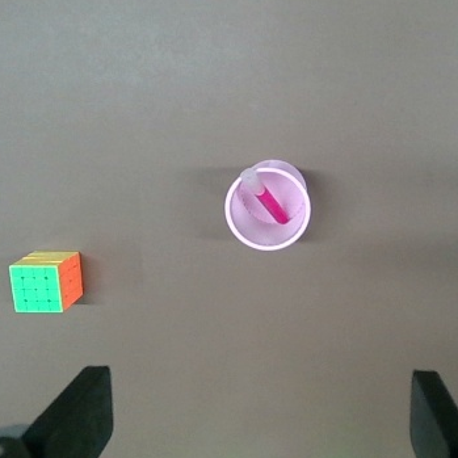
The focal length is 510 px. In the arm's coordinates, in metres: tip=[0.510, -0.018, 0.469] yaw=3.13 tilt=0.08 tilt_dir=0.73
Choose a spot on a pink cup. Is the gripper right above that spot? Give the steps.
Pink cup: pixel (251, 222)
Where the gripper would land: (304, 217)
Gap right in the picture ≈ -0.066 m
Gap up in the picture ≈ -0.016 m
Picture right, in the arm's axes = (cos(yaw), sin(yaw)) = (cos(3.13), sin(3.13)) = (-1.000, 0.012)
Picture up, in the arm's axes = (-sin(yaw), cos(yaw)) = (-0.012, -1.000)
Move = gap right × picture right + gap up × picture up = -0.066 × (-1.000, 0.012) + (-0.016) × (-0.012, -1.000) = (0.066, 0.015) m
Goal = tip + move = (0.510, -0.018) + (0.066, 0.015) = (0.576, -0.003) m
Distance to move = √(0.066² + 0.015²) = 0.068 m
Lined up (within 0.02 m)? 0.068 ≥ 0.02, so no
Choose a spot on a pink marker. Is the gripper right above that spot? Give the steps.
Pink marker: pixel (251, 177)
Where the gripper would land: (304, 217)
Gap right in the picture ≈ -0.055 m
Gap up in the picture ≈ 0.043 m
Picture right, in the arm's axes = (cos(yaw), sin(yaw)) = (cos(3.13), sin(3.13)) = (-1.000, 0.012)
Picture up, in the arm's axes = (-sin(yaw), cos(yaw)) = (-0.012, -1.000)
Move = gap right × picture right + gap up × picture up = -0.055 × (-1.000, 0.012) + 0.043 × (-0.012, -1.000) = (0.054, -0.044) m
Goal = tip + move = (0.510, -0.018) + (0.054, -0.044) = (0.564, -0.062) m
Distance to move = √(0.054² + (-0.044)²) = 0.070 m
Lined up (within 0.02 m)? 0.070 ≥ 0.02, so no
